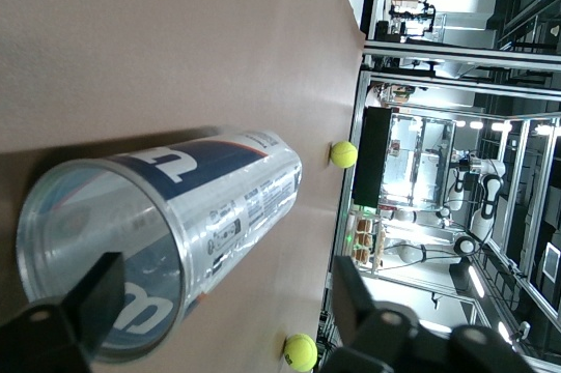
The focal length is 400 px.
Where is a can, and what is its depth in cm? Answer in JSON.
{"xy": [185, 208], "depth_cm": 15.5}
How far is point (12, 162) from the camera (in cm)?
15.2
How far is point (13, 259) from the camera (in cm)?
15.8
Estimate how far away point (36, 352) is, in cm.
9.5
